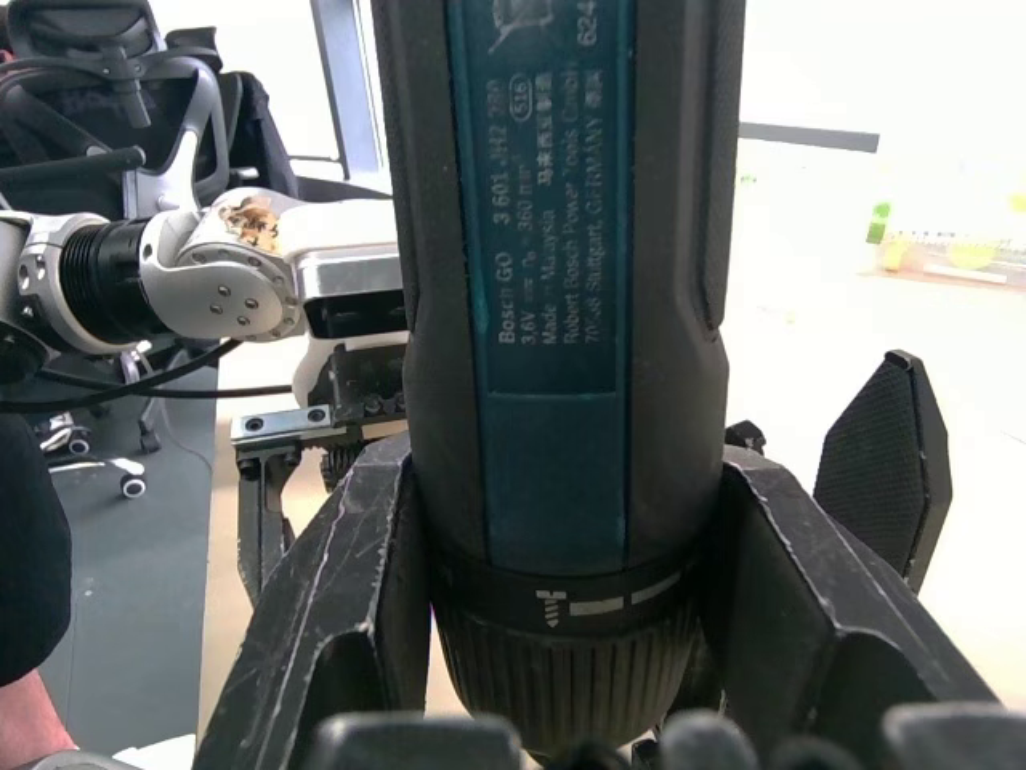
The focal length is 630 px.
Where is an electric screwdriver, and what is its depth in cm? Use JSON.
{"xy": [565, 129], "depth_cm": 5.6}
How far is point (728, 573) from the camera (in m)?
0.07
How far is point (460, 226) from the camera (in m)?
0.06
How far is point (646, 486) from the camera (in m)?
0.07
